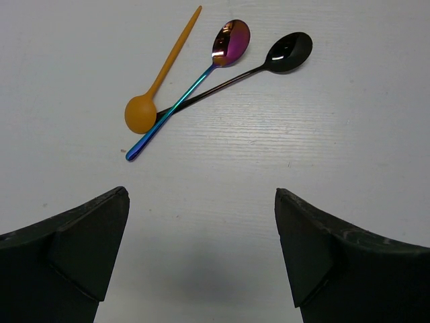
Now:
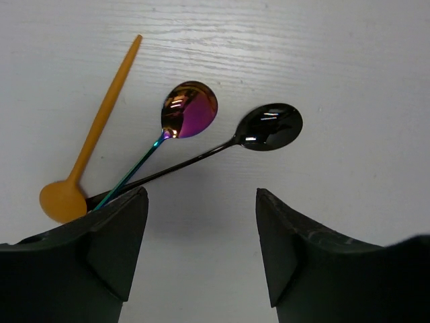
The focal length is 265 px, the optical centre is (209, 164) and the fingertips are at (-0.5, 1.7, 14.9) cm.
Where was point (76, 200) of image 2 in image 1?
[149, 113]
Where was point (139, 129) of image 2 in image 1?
[197, 62]
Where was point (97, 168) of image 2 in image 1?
[166, 90]
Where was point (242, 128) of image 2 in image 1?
[268, 54]
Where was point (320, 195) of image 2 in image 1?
[338, 110]
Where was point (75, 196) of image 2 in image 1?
[150, 109]
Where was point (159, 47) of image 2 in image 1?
[212, 11]
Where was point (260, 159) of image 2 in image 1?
[284, 82]
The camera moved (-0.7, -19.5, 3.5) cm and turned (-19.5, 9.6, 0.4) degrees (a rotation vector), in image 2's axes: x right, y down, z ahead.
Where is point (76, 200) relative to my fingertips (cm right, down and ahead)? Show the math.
Same point in image 1: (149, 113)
Lens distortion: small
Without the rotation = (149, 113) rotated by (19.5, -9.6, -0.4) degrees = (86, 2)
Disparity in y = 2 − 200 = -198 px
Pixels from centre = 2 − 164 = -162 px
Depth = (focal length × move down − pixels from centre × move ahead) / disparity = (265 × (-19.5) − (-162) × 3.5) / (-198) = (-5167.5 − (-567)) / (-198) = -4600.5 / (-198) = 23.2 cm
Right of the camera ≈ -11.8 cm
Down from the camera ≈ 3.2 cm
From the fingertips = (right, down, depth) − fingertips = (-11.8, 3.2, 23.2) − (-0.5, 1.7, 14.9) = (-11.3, 1.5, 8.3) cm
If I closed now, would that point be between the fingertips? no
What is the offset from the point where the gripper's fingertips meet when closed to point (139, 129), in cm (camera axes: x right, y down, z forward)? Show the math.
Same point in image 1: (197, 62)
Lens distortion: small
Without the rotation = (197, 62) rotated by (19.5, -9.6, -0.4) degrees = (142, -67)
Disparity in y = -67 − 129 = -196 px
Pixels from centre = -67 − 164 = -231 px
Depth = (focal length × move down − pixels from centre × move ahead) / disparity = (265 × (-19.5) − (-231) × 3.5) / (-196) = (-5167.5 − (-808.5)) / (-196) = -4359 / (-196) = 22.2 cm
Right of the camera = (x − centre x) × depth / focal length = (139 − 209) × 22.2 / 265 = -5.9 cm
Down from the camera = (y − centre y) × depth / focal length = (129 − 164) × 22.2 / 265 = -2.9 cm
From the fingertips = (right, down, depth) − fingertips = (-5.9, -2.9, 22.2) − (-0.5, 1.7, 14.9) = (-5.4, -4.6, 7.3) cm
If I closed now, would that point be between the fingertips? no
